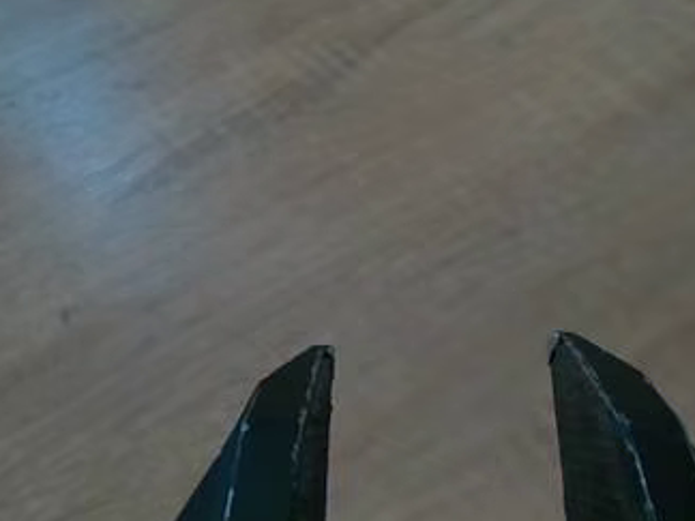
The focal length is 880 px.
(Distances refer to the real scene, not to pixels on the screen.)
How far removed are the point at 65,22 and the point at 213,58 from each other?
0.303ft

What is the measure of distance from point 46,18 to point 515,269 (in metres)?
0.277

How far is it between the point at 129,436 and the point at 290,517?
17.6cm

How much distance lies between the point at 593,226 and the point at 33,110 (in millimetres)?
233

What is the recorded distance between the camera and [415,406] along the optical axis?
0.227 meters

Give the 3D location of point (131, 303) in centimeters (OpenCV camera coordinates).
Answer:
(-6.7, 1.3, 27.4)

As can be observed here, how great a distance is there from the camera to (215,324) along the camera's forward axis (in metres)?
0.261

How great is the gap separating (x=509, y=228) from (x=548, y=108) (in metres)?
0.059

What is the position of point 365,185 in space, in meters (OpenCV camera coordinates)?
(0.006, -0.025, 0.291)

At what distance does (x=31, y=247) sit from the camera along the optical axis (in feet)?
0.994

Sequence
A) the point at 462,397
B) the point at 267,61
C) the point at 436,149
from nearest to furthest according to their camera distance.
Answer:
1. the point at 462,397
2. the point at 436,149
3. the point at 267,61

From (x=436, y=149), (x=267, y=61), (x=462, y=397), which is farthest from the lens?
(x=267, y=61)

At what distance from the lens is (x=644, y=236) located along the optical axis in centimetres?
25.2

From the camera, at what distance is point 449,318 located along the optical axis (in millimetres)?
245

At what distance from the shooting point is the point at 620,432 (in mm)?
84

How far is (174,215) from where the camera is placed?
29.9cm

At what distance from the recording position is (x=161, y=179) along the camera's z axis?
314 mm

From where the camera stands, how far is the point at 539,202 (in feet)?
0.884

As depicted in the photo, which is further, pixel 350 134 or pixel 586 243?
pixel 350 134

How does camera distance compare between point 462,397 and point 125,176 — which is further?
point 125,176

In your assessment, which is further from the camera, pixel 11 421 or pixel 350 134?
pixel 350 134

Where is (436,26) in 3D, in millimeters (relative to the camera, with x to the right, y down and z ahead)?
(36, -93, 347)

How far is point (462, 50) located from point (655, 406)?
263 millimetres
